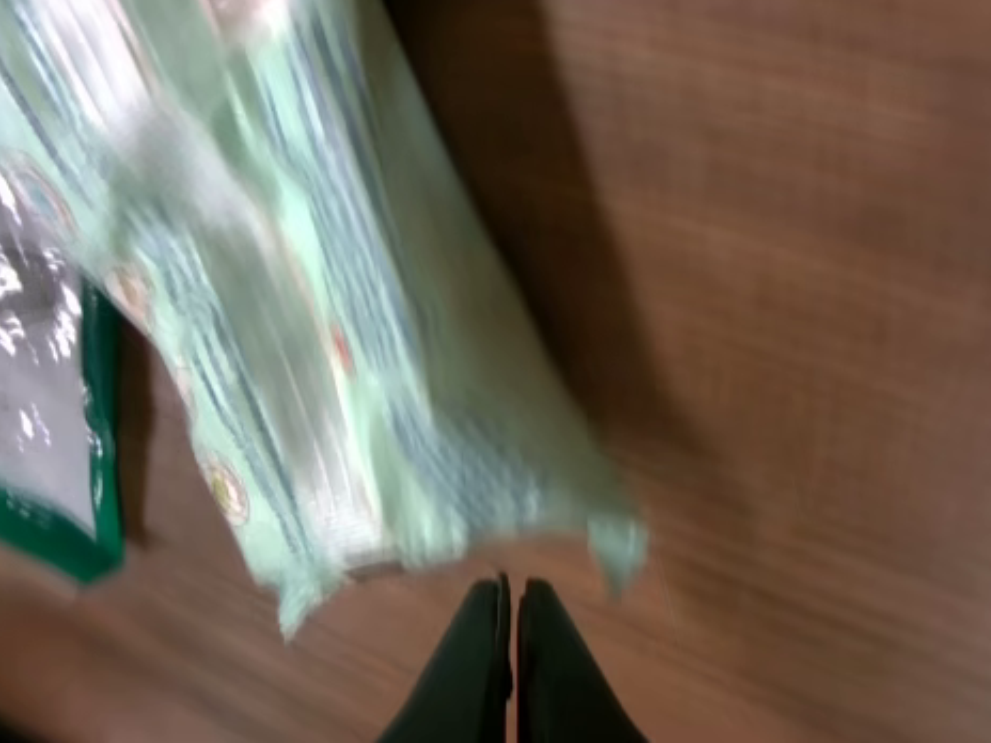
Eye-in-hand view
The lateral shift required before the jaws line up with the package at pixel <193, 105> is 0.04 m left.
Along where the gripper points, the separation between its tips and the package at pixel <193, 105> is 0.02 m.
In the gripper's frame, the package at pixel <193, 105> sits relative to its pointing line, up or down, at 0.06 m up.
